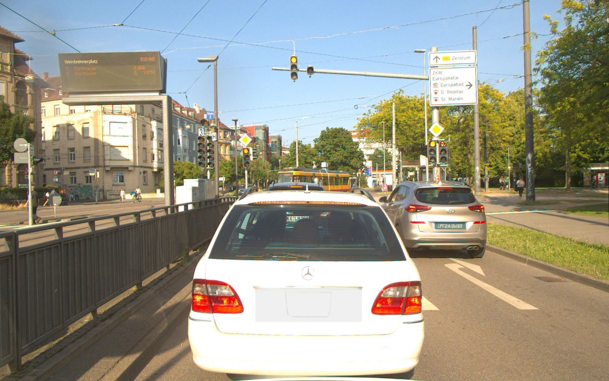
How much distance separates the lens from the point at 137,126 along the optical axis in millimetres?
75897

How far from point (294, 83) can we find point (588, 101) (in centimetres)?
1315

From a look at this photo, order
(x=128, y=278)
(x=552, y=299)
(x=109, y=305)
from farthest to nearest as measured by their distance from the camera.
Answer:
1. (x=552, y=299)
2. (x=128, y=278)
3. (x=109, y=305)

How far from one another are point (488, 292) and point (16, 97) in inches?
2156

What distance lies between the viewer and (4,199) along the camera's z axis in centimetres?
4602

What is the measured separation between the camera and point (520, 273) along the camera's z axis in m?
9.19

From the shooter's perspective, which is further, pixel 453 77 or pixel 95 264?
pixel 453 77

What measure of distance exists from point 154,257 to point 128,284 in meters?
1.09

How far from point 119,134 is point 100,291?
73.7 m

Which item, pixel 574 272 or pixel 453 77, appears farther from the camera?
pixel 453 77

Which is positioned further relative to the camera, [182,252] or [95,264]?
[182,252]

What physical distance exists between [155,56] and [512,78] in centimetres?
2675

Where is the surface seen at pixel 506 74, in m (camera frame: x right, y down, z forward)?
(10.93, -5.96, 28.47)

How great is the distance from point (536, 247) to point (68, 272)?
1019 centimetres

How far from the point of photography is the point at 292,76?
746 inches

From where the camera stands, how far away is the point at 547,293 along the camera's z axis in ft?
24.7

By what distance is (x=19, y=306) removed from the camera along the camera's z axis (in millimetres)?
3601

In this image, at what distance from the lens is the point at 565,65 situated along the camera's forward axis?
71.9ft

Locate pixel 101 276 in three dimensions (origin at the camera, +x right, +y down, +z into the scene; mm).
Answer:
(-2099, 860, 5171)

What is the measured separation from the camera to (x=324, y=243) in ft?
11.4

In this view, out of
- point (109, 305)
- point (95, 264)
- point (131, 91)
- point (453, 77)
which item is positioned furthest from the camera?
point (453, 77)

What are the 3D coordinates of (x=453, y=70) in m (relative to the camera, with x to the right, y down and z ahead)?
(5.36, -4.14, 19.05)

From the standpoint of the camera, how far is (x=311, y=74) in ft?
62.1
